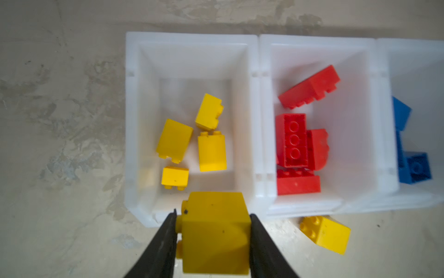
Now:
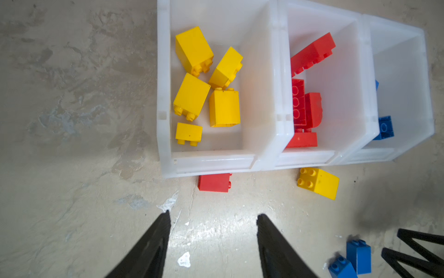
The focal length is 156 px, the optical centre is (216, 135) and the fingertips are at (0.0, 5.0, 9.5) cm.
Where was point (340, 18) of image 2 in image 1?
[344, 48]
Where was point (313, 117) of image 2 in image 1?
[316, 158]
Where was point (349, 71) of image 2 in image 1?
[359, 109]
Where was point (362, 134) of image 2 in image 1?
[374, 188]
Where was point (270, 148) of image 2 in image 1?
[253, 205]
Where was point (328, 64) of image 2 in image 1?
[336, 96]
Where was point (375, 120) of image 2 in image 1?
[392, 172]
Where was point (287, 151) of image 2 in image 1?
[279, 202]
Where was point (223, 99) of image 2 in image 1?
[207, 145]
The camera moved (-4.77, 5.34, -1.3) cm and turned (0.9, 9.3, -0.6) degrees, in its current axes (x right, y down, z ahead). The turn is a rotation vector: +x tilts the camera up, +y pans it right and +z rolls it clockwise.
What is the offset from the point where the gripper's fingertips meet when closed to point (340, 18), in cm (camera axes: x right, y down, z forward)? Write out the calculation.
Match in image 1: (344, 48)
Lens distortion: small
Without the rotation = (344, 48) rotated by (-0.9, -9.3, 0.6) degrees = (306, 61)
Shift in y = 61 - 18 = 43 px
Pixels from centre = 61 - 135 = -74 px
Depth = (focal length * move down - pixels from centre * move ahead) / shift = (156 * 5.34 - (-74) * (-1.3)) / 43 = (833.04 - 96.2) / 43 = 736.84 / 43 = 17.1 cm
Right of the camera ≈ 13.7 cm
Down from the camera ≈ -12.1 cm
Offset = (right, down, depth) - fingertips = (13.7, -12.1, 17.1) - (0.0, 5.0, 9.5) = (13.7, -17.1, 7.6) cm
If I closed now, would that point be between the fingertips? no
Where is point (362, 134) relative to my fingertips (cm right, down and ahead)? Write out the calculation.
Match in image 1: (374, 188)
Lens distortion: small
Without the rotation = (374, 188) rotated by (-0.9, -9.3, 0.6) degrees = (330, 185)
Shift in y = 185 - 134 = 51 px
Pixels from centre = 185 - 135 = 50 px
Depth = (focal length * move down - pixels from centre * move ahead) / shift = (156 * 5.34 - 50 * (-1.3)) / 51 = (833.04 - (-65)) / 51 = 898.04 / 51 = 17.6 cm
Right of the camera = (x - centre x) * depth / focal length = (362 - 216) * 17.6 / 156 = 16.5 cm
Down from the camera = (y - centre y) * depth / focal length = (134 - 135) * 17.6 / 156 = -0.1 cm
Offset = (right, down, depth) - fingertips = (16.5, -0.1, 17.6) - (0.0, 5.0, 9.5) = (16.5, -5.1, 8.1) cm
If I closed now, would that point be between the fingertips? no
